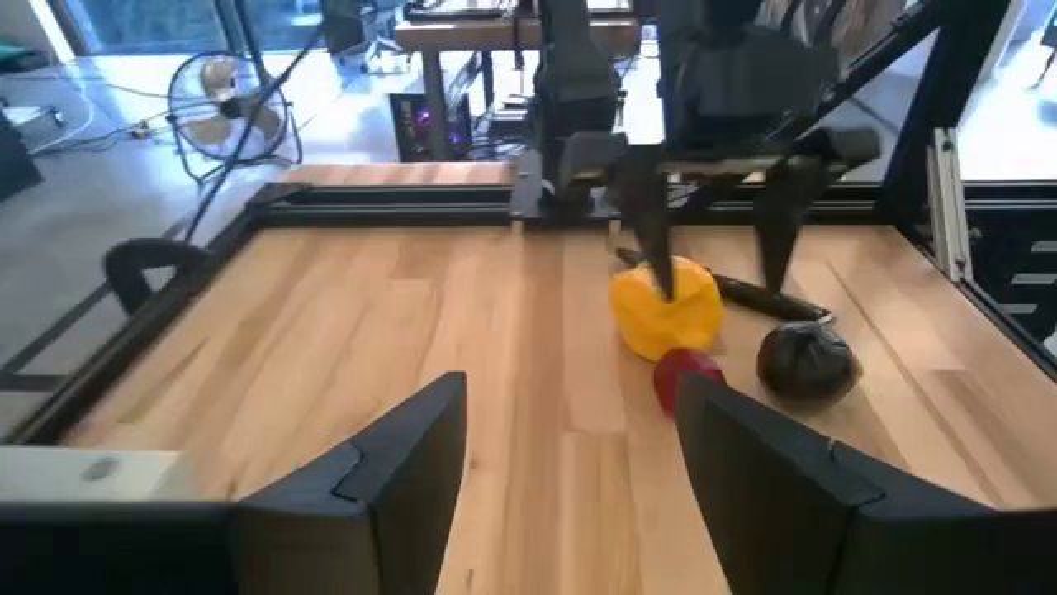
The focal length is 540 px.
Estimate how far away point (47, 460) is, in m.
0.193
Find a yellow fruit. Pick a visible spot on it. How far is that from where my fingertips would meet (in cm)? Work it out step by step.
Where the fingertips would meet: pixel (581, 396), depth: about 11.0 cm
Yellow fruit: pixel (663, 324), depth: about 38.9 cm
Forward = object depth - fingertip depth = 38.9 - 11.0 = 27.9 cm
Right of the fingertips: about 8.5 cm
Down from the fingertips: about -0.3 cm
Straight-line distance = sqrt(forward^2 + right^2 + down^2) = sqrt(27.9^2 + 8.5^2 + (-0.3)^2) = 29.2 cm
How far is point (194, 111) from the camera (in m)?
2.783
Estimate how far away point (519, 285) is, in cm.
51.6
